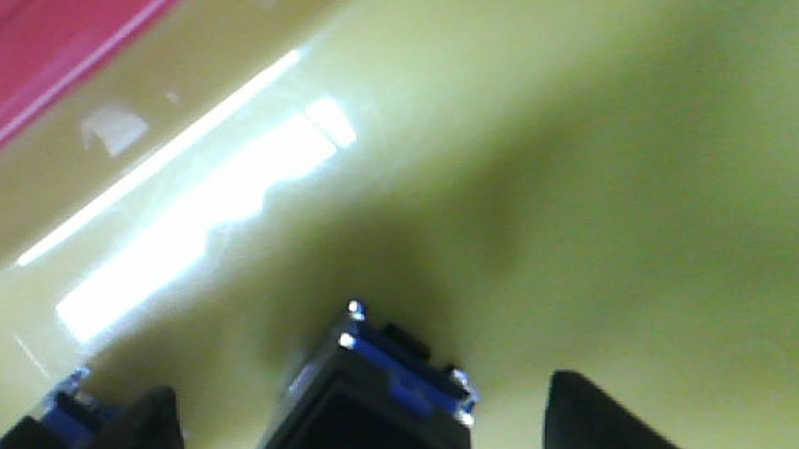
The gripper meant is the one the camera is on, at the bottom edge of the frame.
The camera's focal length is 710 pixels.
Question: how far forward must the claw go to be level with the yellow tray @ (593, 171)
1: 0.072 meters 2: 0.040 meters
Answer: 2

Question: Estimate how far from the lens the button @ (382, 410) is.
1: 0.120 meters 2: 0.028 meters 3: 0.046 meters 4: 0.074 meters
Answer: 1

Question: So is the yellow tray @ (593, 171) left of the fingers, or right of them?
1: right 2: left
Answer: 1

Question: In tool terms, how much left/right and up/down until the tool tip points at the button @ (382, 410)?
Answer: 0.001 meters to the right and 0.002 meters up

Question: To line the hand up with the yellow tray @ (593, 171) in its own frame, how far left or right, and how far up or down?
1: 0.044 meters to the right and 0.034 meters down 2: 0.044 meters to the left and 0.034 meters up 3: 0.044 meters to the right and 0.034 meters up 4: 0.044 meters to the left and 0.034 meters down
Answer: 3

